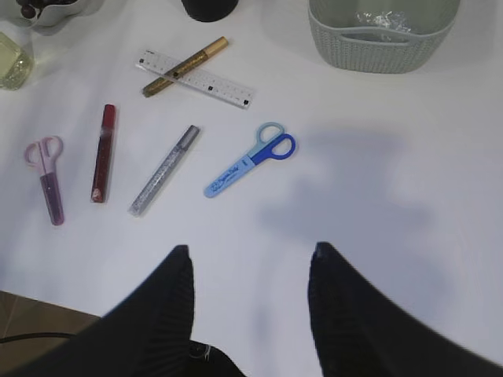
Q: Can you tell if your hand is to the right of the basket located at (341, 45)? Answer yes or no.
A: no
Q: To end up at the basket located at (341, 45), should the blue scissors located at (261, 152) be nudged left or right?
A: right
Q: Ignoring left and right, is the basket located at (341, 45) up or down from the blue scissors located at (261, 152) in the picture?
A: up
